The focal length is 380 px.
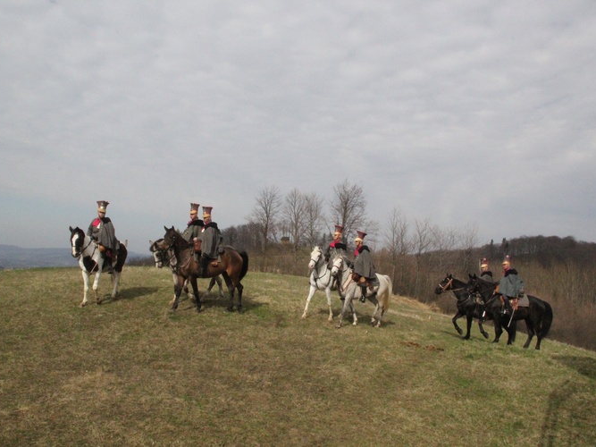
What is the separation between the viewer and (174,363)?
9175mm

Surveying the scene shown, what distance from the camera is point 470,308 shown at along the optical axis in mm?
13911

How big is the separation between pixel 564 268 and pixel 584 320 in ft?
48.8

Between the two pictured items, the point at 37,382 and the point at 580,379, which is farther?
the point at 580,379

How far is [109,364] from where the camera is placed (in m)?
8.80

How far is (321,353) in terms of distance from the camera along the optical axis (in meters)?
10.6

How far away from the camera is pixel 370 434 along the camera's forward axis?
6.94m

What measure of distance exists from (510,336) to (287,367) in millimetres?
9244

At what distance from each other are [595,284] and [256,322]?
5621cm

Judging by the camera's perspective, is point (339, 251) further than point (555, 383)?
Yes

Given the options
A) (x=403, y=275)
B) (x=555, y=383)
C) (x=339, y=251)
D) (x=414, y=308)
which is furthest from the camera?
(x=403, y=275)

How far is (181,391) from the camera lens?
25.6ft

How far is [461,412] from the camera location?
312 inches

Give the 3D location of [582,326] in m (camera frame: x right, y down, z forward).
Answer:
(30.94, 11.28, 40.63)

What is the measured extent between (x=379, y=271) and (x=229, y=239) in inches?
981

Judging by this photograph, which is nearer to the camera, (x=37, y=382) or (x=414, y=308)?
(x=37, y=382)

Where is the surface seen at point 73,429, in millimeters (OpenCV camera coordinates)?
(-3571, 3289, 6151)

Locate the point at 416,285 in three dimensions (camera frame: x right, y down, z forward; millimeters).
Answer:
(15516, 8149, 49211)

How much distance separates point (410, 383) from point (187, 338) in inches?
240

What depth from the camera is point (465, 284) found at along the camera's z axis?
14.2 meters

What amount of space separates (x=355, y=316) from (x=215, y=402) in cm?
715

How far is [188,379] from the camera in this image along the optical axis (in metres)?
8.38

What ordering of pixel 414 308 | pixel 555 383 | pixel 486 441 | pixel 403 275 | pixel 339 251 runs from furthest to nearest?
pixel 403 275
pixel 414 308
pixel 339 251
pixel 555 383
pixel 486 441
